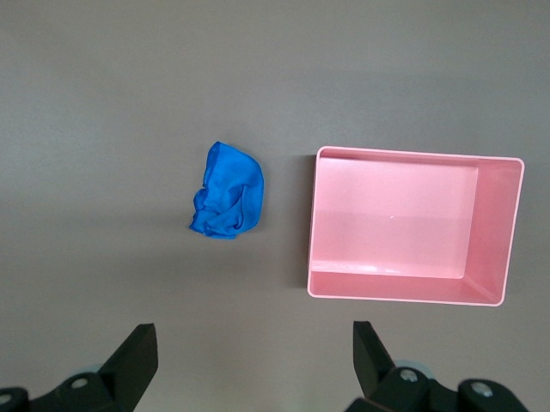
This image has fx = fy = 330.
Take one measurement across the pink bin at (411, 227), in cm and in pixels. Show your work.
Actual size: about 32.7 cm
Opposite edges: (312, 221), (512, 233)
Apparent size = sqrt((512 - 312)^2 + (233 - 221)^2) = 200 px
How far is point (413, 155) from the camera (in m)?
0.542
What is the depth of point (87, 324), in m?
0.659
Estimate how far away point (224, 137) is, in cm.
60.8
